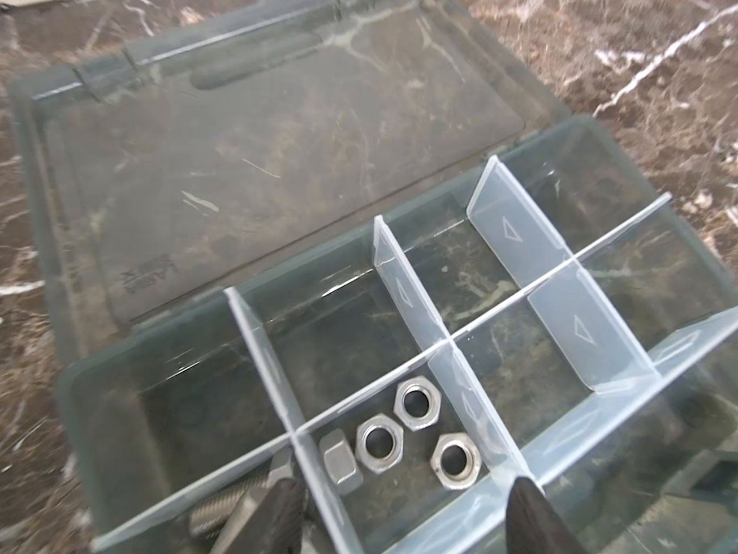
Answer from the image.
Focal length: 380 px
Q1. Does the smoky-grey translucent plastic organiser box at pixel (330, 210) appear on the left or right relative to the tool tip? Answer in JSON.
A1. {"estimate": "left"}

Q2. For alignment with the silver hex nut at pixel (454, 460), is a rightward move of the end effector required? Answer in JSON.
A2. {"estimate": true}

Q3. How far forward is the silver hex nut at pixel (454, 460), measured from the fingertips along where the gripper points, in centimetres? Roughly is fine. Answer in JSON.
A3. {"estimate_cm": 7}

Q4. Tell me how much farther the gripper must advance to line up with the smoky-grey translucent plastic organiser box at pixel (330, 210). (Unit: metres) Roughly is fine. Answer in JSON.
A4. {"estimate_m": 0.17}

